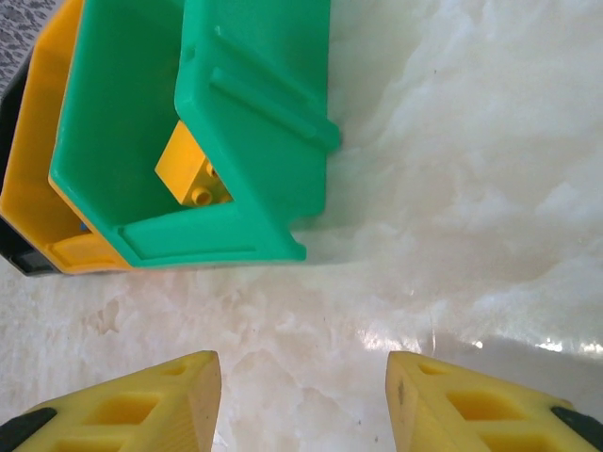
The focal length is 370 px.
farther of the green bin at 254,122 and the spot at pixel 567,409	green bin at 254,122
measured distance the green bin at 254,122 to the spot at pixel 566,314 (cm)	11.0
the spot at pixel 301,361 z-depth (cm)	16.0
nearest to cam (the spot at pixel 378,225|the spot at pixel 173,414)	spot at pixel 173,414
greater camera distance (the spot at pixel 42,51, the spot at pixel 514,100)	spot at pixel 42,51
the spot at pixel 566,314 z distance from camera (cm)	10.2
